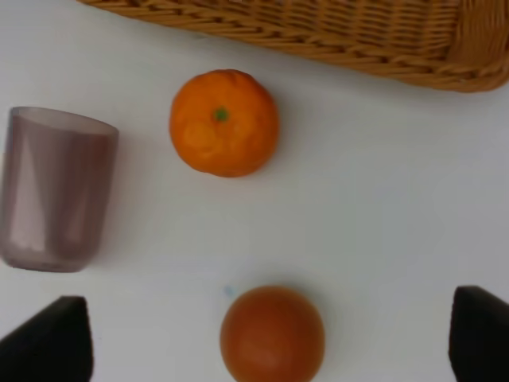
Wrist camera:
With 12 o'clock as straight ahead, which is closer to the direction of the tan basket at pixel [439, 44] for a viewer at the camera looking where it looks: 3 o'clock or 9 o'clock?
Answer:
3 o'clock
Which way do you tap the red-orange round fruit at pixel [273, 334], left or right in this view, to open the gap between it and the cup at pixel [59, 159]?
Answer:
right
If this photo were mirrored left-to-right, would the cup at pixel [59, 159] appear on the left or right of the red-orange round fruit at pixel [273, 334]?
Answer:
right
Splitting the image down the middle and listing items per half, on which half's list, right or left, does the tan basket at pixel [439, 44] appear?
Answer:
right
